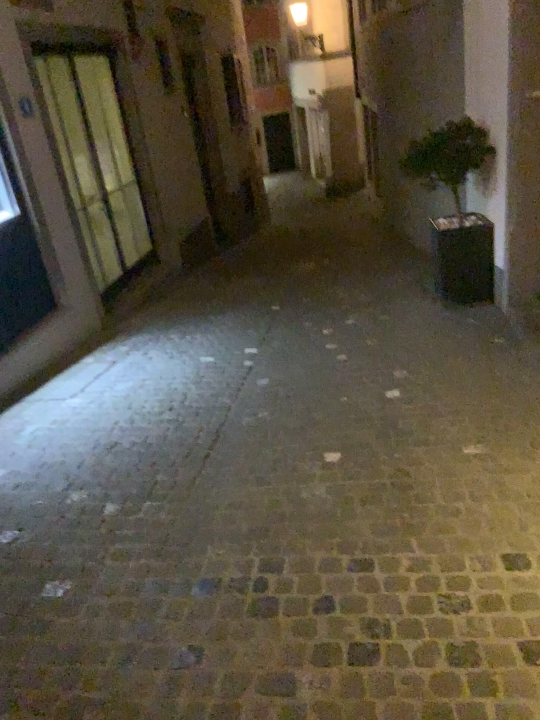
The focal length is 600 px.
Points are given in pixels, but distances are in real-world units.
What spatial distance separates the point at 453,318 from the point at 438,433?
2.04 metres

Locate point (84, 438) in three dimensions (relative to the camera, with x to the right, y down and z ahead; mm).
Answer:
(-1106, 520, 3615)

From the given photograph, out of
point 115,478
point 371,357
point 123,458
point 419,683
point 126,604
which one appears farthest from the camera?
point 371,357

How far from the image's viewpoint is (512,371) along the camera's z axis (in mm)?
3715

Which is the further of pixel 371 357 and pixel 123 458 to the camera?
pixel 371 357

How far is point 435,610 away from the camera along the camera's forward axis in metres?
1.94

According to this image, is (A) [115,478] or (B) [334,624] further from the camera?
(A) [115,478]

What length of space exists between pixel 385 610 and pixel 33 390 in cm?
346

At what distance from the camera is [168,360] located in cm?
493

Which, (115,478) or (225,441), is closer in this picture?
(115,478)

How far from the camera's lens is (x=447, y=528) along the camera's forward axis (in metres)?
2.33

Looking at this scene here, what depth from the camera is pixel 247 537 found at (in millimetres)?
2494

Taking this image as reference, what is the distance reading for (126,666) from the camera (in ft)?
6.34

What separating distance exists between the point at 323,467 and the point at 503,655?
1.33 m

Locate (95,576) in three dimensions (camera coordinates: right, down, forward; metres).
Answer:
(-0.68, 0.88, 2.37)

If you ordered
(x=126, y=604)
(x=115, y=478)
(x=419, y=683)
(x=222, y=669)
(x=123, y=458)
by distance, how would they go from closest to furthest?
(x=419, y=683) < (x=222, y=669) < (x=126, y=604) < (x=115, y=478) < (x=123, y=458)

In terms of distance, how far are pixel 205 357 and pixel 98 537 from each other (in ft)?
7.93

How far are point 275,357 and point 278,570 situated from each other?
258cm

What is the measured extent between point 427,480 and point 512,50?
315 cm

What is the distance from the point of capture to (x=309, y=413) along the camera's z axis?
142 inches

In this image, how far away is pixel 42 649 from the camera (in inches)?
80.0

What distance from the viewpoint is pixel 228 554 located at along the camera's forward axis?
240 centimetres

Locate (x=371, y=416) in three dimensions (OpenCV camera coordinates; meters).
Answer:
(0.58, 0.36, 3.42)
